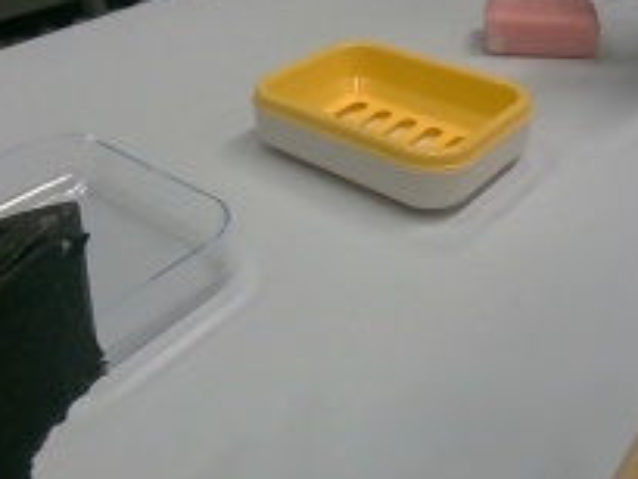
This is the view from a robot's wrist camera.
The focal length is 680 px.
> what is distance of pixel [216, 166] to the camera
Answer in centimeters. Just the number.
37
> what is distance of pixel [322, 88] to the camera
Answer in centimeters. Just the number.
39
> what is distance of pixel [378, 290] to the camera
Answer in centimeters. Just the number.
28
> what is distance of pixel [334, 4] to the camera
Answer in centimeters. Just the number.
57
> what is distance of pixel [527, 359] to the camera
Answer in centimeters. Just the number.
24
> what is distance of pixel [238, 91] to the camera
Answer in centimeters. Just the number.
44
